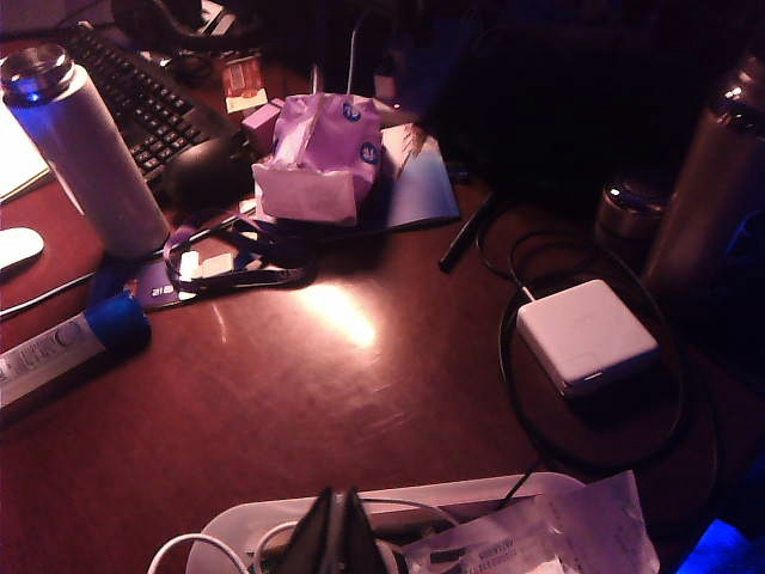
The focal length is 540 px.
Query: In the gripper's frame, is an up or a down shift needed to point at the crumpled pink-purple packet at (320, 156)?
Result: down
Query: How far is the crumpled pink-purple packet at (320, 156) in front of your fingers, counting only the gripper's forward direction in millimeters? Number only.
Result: 436
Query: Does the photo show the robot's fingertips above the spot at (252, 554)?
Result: yes
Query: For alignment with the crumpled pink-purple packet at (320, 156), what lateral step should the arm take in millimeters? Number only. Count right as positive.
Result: -65
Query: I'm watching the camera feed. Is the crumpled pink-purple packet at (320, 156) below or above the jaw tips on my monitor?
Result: above
